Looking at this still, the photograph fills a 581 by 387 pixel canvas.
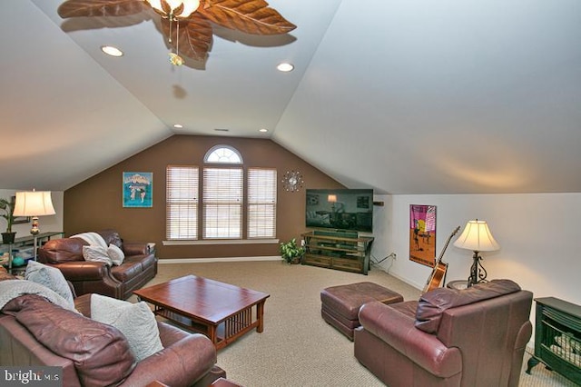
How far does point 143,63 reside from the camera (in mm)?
2781

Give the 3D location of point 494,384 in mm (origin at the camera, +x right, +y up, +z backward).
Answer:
(1446, -1356, -2006)

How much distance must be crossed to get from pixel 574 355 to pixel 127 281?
15.8ft

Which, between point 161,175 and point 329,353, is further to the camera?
point 161,175

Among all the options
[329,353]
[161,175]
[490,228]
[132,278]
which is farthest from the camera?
[161,175]

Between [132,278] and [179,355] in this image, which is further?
[132,278]

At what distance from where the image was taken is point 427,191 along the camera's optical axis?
4375mm

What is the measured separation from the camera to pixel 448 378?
1.79 metres

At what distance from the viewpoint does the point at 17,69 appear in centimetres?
235

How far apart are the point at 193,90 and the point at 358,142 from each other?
87.9 inches

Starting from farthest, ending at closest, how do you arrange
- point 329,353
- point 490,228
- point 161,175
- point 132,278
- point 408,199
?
1. point 161,175
2. point 408,199
3. point 132,278
4. point 490,228
5. point 329,353

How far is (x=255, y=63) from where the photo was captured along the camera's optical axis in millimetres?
2729

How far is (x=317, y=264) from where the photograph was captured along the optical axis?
19.5 feet

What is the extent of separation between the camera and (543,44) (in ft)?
4.83

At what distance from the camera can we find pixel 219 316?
2.66 m

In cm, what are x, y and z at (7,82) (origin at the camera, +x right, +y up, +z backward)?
(-241, 95, -241)

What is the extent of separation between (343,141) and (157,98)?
8.65ft

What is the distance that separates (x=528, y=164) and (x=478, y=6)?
65.9 inches

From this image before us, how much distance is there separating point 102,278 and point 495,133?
4.64 m

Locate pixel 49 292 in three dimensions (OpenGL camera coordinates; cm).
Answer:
(-159, -66, -187)

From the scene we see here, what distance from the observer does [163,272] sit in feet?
17.6

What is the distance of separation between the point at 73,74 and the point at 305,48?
2281 mm

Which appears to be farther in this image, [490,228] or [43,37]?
[490,228]
